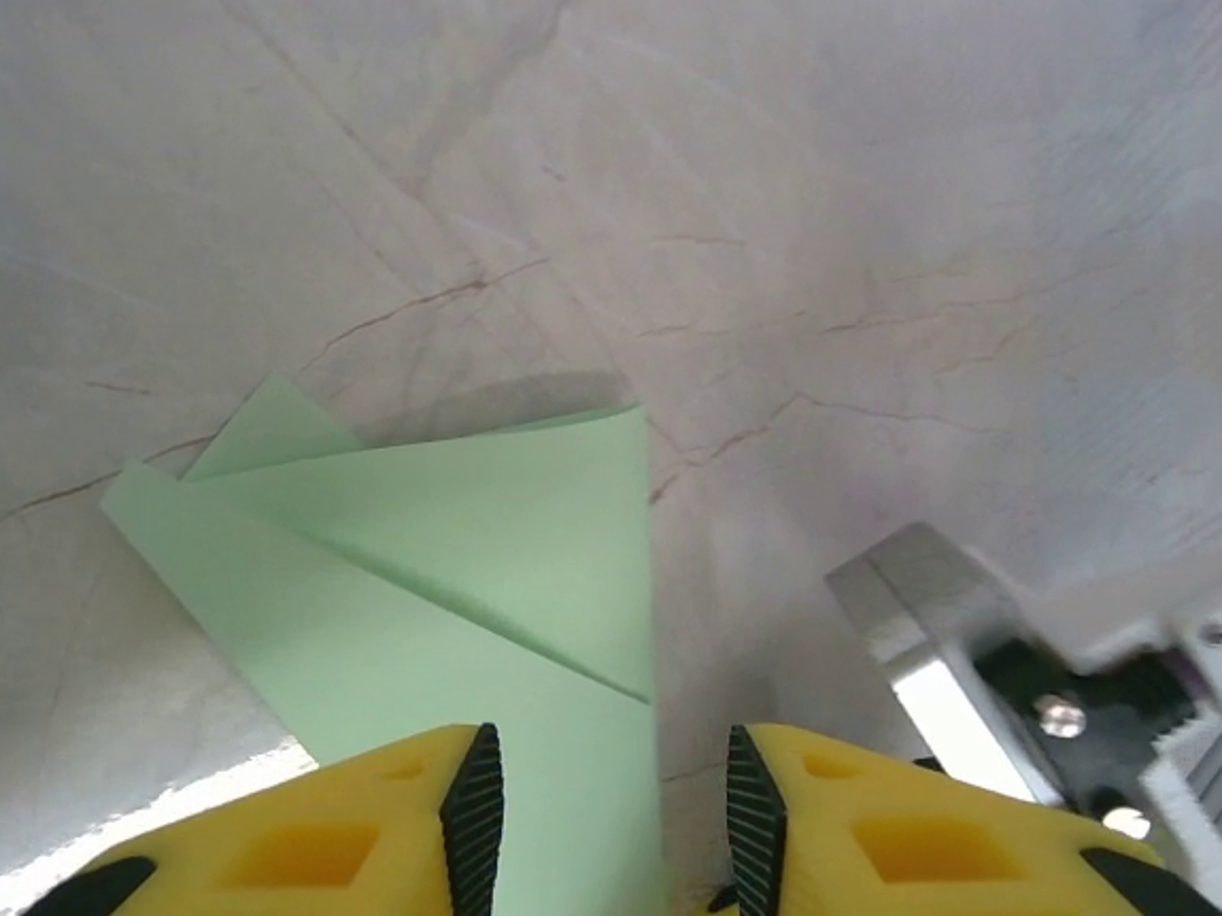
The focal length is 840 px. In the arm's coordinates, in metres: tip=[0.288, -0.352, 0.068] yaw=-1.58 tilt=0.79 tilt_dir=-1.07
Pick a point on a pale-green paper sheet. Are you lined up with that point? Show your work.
Pale-green paper sheet: pixel (360, 662)
Going straight down, the gripper lands at: (404, 656)
Gap right in the image ≈ -0.007 m
Gap up in the image ≈ 0.001 m
Image right, in the arm's axes = (cos(yaw), sin(yaw)) = (cos(-1.58), sin(-1.58)) = (-0.009, -1.000)
Image up, in the arm's axes = (-sin(yaw), cos(yaw)) = (1.000, -0.009)
Move = gap right * image right + gap up * image up = -0.007 * (-0.009, -1.000) + 0.001 * (1.000, -0.009) = (0.001, 0.007) m
Goal = tip + move = (0.288, -0.352) + (0.001, 0.007) = (0.289, -0.345) m
Length of the move = sqrt(0.001^2 + 0.007^2) = 0.007 m
Lined up (within 0.02 m)? 0.007 < 0.02, so yes
